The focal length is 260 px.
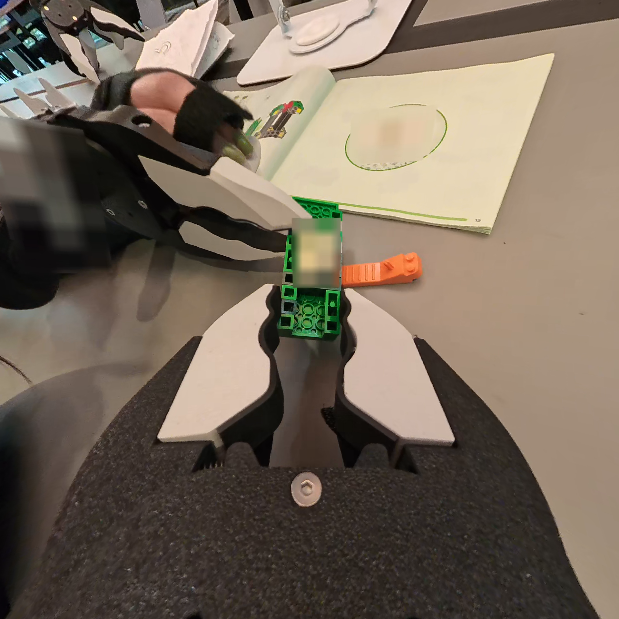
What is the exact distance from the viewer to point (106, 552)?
42 mm

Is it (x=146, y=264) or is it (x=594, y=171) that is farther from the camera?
(x=146, y=264)

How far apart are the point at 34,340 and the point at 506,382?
0.423 m

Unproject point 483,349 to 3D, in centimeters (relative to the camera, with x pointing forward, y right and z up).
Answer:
(14.0, 9.4, -2.2)

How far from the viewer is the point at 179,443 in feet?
0.200

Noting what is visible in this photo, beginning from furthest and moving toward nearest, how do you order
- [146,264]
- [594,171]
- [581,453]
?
[146,264] → [594,171] → [581,453]

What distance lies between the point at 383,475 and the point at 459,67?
0.346 meters

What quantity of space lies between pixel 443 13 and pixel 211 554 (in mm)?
473

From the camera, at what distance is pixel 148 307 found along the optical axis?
0.243m

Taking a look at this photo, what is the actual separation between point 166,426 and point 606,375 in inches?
7.10

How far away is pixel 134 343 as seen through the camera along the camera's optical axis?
229mm

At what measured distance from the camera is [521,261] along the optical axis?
0.501ft

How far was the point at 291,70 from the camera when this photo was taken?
0.343 meters

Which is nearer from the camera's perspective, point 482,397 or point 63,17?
point 482,397

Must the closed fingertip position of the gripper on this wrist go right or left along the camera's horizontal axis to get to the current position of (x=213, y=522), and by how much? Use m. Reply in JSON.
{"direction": "left", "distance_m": 0.017}

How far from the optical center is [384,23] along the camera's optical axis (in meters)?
0.314

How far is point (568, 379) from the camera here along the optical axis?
0.404 feet

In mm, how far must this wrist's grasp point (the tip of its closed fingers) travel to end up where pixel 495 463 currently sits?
105

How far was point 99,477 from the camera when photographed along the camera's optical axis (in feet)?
0.178

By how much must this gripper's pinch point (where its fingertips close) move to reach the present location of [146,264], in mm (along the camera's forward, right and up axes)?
(130, -172, 38)

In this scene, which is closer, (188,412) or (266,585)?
(266,585)

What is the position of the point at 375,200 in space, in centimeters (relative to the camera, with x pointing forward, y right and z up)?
(20.6, 5.2, 8.6)

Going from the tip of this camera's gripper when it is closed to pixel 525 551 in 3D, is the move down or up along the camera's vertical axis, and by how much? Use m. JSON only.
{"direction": "down", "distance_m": 0.051}

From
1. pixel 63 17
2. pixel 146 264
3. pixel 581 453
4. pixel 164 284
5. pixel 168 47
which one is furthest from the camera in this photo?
pixel 63 17

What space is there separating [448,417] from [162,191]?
0.191m

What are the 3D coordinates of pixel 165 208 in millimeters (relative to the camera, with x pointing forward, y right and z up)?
(172, -95, 67)

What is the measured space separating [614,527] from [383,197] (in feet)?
0.688
